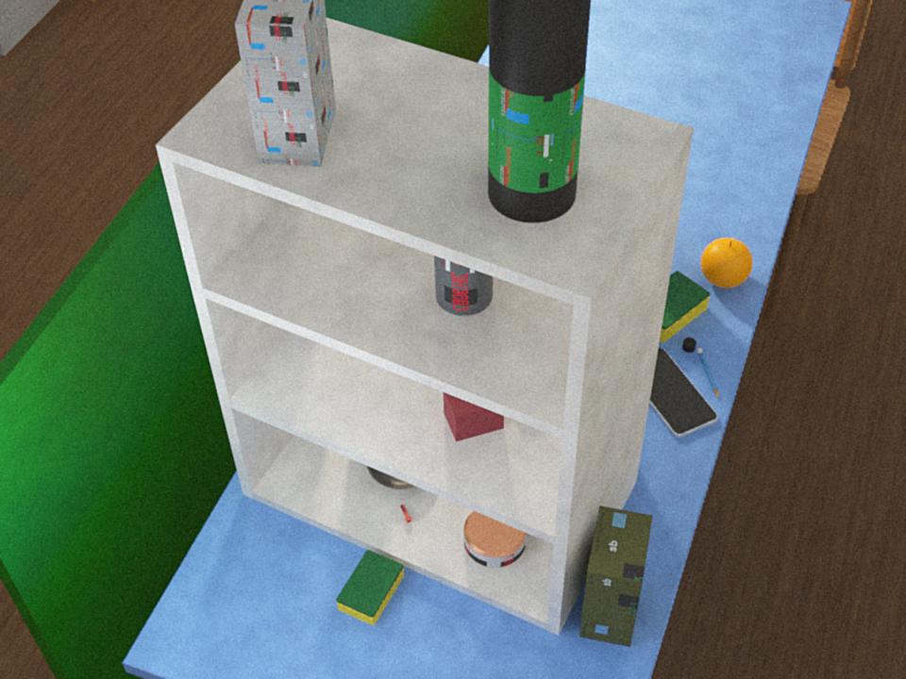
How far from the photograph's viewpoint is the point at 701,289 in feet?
6.61

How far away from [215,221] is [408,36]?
3.383ft

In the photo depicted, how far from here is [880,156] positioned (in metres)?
3.64

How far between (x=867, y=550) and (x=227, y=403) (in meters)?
1.70

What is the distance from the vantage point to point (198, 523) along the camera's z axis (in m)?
2.04

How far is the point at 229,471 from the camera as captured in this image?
2109 mm

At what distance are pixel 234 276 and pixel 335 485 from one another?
0.43 metres

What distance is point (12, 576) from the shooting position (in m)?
1.55

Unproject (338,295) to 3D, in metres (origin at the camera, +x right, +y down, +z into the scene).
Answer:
(-0.132, -0.051, 1.471)

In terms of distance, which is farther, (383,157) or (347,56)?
(347,56)

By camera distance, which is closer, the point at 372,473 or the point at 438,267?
the point at 438,267

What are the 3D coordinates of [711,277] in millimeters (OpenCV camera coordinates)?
(412, -99, 2035)

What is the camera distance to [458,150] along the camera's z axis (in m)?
1.32

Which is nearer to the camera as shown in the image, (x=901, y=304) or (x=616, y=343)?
(x=616, y=343)

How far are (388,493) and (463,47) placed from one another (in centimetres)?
125.8

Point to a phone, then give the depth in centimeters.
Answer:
(678, 399), 190.8 centimeters

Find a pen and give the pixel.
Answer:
[708, 371]

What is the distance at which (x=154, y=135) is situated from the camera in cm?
374.7

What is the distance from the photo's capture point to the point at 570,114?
1.16 metres
